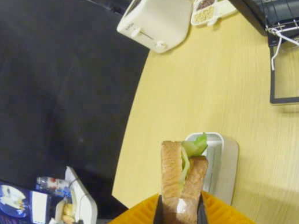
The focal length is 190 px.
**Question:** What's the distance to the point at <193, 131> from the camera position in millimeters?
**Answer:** 370mm

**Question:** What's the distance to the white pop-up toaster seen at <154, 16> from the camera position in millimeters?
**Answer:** 416mm

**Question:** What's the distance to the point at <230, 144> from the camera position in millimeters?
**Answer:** 249mm

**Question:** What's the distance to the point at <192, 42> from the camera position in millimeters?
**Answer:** 486mm

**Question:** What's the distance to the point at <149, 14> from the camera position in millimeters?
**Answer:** 411mm

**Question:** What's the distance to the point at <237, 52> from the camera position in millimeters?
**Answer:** 341mm

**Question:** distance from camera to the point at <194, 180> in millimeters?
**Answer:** 128mm

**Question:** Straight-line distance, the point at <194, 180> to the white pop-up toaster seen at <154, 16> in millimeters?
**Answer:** 443mm

